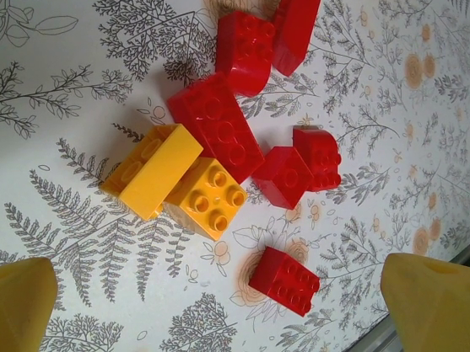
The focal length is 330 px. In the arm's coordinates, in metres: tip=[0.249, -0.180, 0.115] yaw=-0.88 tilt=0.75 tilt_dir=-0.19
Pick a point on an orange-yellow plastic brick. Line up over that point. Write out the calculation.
Orange-yellow plastic brick: pixel (157, 162)
Spot straight below the gripper: (107, 216)
Error right in the picture ≈ 0.015 m
Error up in the picture ≈ 0.029 m
Picture right, in the arm's axes = (cos(yaw), sin(yaw)) = (cos(-0.88), sin(-0.88)) = (0.637, -0.771)
Picture up, in the arm's axes = (-sin(yaw), cos(yaw)) = (0.771, 0.637)
Move = error right * picture right + error up * picture up = 0.015 * (0.637, -0.771) + 0.029 * (0.771, 0.637) = (0.032, 0.007) m
New position = tip + move = (0.249, -0.180) + (0.032, 0.007) = (0.281, -0.173) m
Distance to move = sqrt(0.032^2 + 0.007^2) = 0.033 m
Lined up to begin with (within 0.02 m)? 0.033 >= 0.02, so no
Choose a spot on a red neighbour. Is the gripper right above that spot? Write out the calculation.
Red neighbour: pixel (283, 178)
Spot straight below the gripper: (107, 216)
Error right in the picture ≈ 0.110 m
Error up in the picture ≈ 0.014 m
Picture right, in the arm's axes = (cos(yaw), sin(yaw)) = (cos(-0.88), sin(-0.88)) = (0.637, -0.771)
Picture up, in the arm's axes = (-sin(yaw), cos(yaw)) = (0.771, 0.637)
Move = error right * picture right + error up * picture up = 0.110 * (0.637, -0.771) + 0.014 * (0.771, 0.637) = (0.081, -0.076) m
New position = tip + move = (0.249, -0.180) + (0.081, -0.076) = (0.330, -0.256) m
Distance to move = sqrt(0.081^2 + (-0.076)^2) = 0.111 m
Lined up (within 0.02 m)? 0.111 >= 0.02, so no
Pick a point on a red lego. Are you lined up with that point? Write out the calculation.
Red lego: pixel (281, 278)
Spot straight below the gripper: (107, 216)
Error right in the picture ≈ 0.114 m
Error up in the picture ≈ -0.055 m
Picture right, in the arm's axes = (cos(yaw), sin(yaw)) = (cos(-0.88), sin(-0.88)) = (0.637, -0.771)
Picture up, in the arm's axes = (-sin(yaw), cos(yaw)) = (0.771, 0.637)
Move = error right * picture right + error up * picture up = 0.114 * (0.637, -0.771) + (-0.055) * (0.771, 0.637) = (0.030, -0.123) m
New position = tip + move = (0.249, -0.180) + (0.030, -0.123) = (0.279, -0.303) m
Distance to move = sqrt(0.030^2 + (-0.123)^2) = 0.127 m
Lined up (within 0.02 m)? 0.127 >= 0.02, so no
